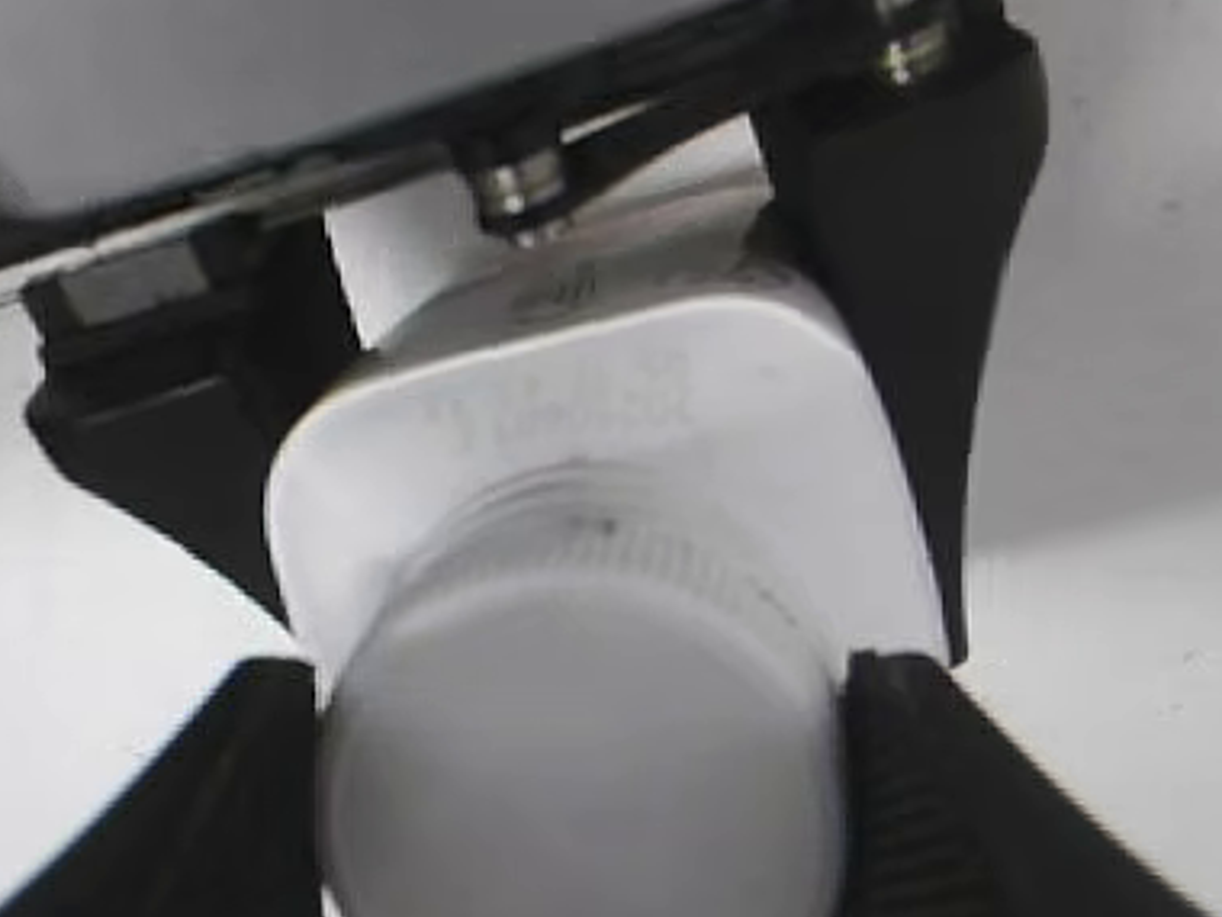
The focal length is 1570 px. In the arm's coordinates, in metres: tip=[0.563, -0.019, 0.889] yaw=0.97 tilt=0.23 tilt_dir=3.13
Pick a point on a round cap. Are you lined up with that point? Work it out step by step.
Round cap: at (580, 831)
Spot straight below the gripper: (587, 777)
Gap right in the image ≈ 0.001 m
Gap up in the image ≈ 0.001 m
Image right, in the arm's axes = (cos(yaw), sin(yaw)) = (cos(0.97), sin(0.97)) = (0.565, 0.825)
Image up, in the arm's axes = (-sin(yaw), cos(yaw)) = (-0.825, 0.565)
Move = gap right · image right + gap up · image up = 0.001 · (0.565, 0.825) + 0.001 · (-0.825, 0.565) = (0.000, 0.001) m
Goal = tip + move = (0.563, -0.019) + (0.000, 0.001) = (0.563, -0.018) m
Distance to move = √(0.000² + 0.001²) = 0.001 m
Lined up (within 0.02 m)? 0.001 < 0.02, so yes
